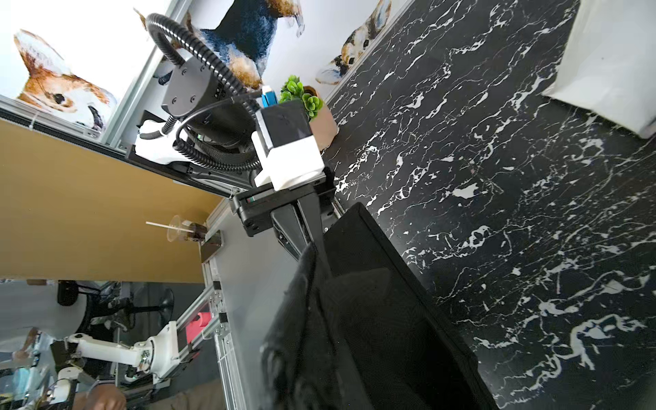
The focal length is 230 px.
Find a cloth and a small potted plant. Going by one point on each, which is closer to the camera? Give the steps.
Cloth: at (201, 393), depth ~ 80.1 cm
Small potted plant: at (324, 128), depth ~ 61.8 cm
Depths: 61.8 < 80.1
Closer to the camera: small potted plant
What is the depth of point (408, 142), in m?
0.536
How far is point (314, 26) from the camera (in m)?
0.632
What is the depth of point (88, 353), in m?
0.727
